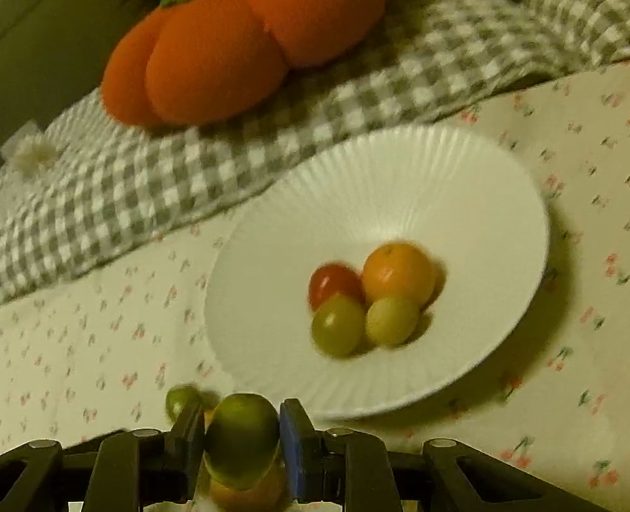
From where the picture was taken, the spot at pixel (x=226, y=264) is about 12 inches away.
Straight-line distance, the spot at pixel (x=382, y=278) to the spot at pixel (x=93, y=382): 10 inches.
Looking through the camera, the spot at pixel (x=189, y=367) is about 12 inches away.
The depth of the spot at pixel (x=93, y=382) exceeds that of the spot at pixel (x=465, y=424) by 6 inches.
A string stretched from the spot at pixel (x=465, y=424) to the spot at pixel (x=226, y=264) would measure 7 inches.
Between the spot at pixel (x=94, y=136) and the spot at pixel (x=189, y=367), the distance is 16 inches.
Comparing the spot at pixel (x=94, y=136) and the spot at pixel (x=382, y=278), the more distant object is the spot at pixel (x=94, y=136).
